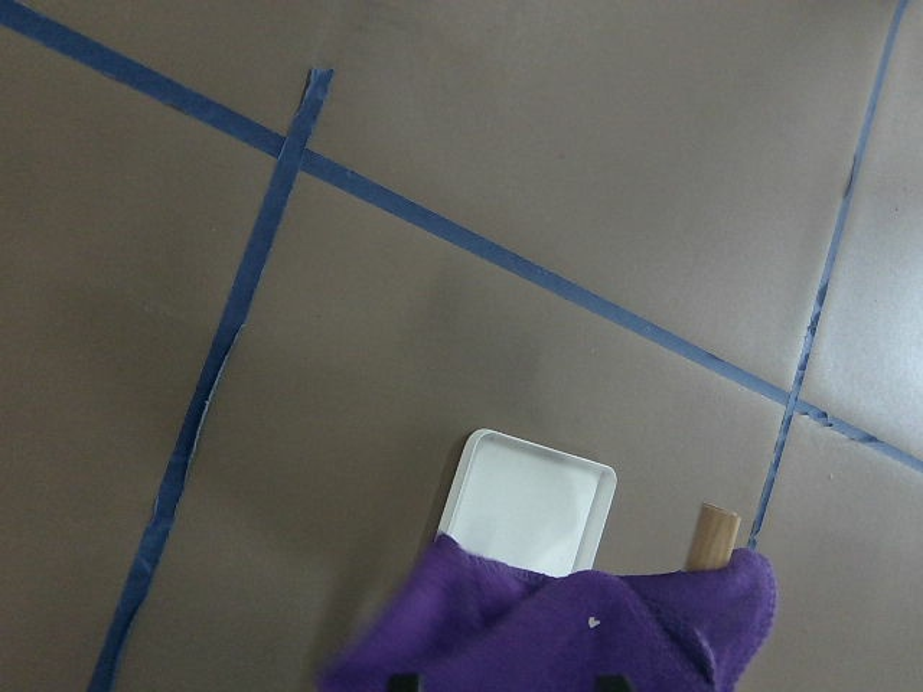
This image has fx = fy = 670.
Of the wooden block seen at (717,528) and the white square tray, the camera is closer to the wooden block.
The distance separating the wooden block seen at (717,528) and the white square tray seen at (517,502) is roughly 13.3 centimetres.
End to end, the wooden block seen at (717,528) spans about 2.4 centimetres.
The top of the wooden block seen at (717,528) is 13.4 centimetres above the table.
